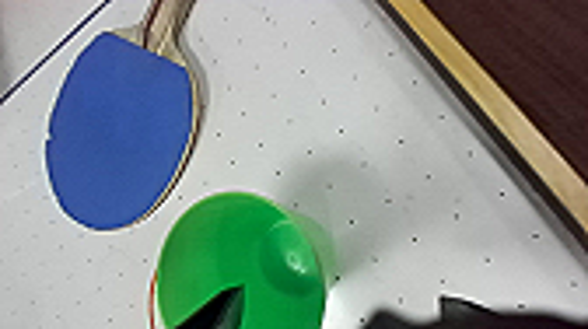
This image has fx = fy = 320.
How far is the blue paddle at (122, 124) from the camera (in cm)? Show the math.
Actual size ≈ 14.0 cm
Edges: (122, 29), (122, 225)
Apparent size = 225 - 29 = 196 px
Distance from the camera = focal length * actual size / apparent size = 320 * 14.0 / 196 = 22.9 cm
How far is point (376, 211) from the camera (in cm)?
16.4
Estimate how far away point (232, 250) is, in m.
0.159
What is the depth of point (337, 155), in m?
0.174
